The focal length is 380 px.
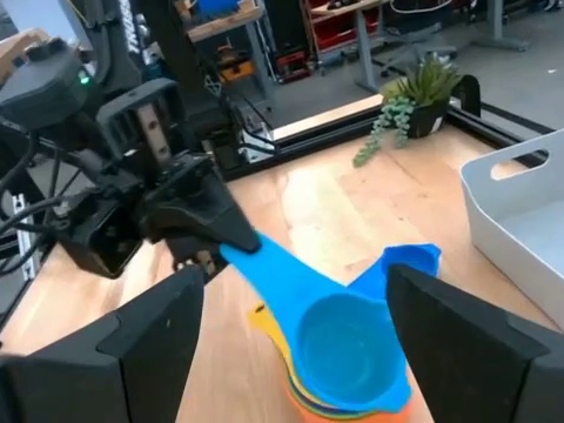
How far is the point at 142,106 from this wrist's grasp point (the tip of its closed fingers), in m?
0.167

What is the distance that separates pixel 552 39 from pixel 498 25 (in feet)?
1.452

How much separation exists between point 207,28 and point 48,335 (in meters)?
2.411

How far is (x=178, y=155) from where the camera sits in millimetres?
271

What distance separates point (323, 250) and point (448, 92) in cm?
30.7

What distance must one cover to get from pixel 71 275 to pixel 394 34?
11.161ft

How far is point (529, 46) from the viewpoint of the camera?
303.0 cm

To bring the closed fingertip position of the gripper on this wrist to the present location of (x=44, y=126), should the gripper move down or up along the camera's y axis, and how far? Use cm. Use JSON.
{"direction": "up", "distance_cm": 8.1}

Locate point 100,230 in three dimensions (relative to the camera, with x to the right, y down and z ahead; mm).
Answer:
(-124, 13, 251)

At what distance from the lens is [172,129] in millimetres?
277

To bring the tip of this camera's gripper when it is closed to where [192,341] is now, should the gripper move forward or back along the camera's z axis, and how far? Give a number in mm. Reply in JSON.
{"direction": "back", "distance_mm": 18}

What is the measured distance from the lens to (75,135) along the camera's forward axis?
0.924 feet

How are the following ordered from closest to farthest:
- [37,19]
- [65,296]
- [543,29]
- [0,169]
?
[65,296], [0,169], [543,29], [37,19]

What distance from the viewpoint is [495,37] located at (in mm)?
3314

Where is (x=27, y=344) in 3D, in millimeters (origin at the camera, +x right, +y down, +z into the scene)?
(-320, 168, 452)

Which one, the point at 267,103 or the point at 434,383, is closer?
the point at 434,383

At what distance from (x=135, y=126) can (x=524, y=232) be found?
366 millimetres

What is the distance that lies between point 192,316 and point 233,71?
13.918 feet

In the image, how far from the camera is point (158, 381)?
7.1 centimetres

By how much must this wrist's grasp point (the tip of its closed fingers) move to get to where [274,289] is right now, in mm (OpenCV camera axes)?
(-8, 28, 122)

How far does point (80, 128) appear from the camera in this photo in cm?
28.0

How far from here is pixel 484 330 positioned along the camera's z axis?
69mm

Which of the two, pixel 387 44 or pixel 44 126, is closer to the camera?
pixel 44 126

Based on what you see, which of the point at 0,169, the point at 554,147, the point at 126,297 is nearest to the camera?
the point at 554,147

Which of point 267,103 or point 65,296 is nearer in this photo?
point 65,296

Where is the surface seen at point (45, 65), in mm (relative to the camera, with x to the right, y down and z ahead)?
(-175, -108, 268)

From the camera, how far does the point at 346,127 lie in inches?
26.89
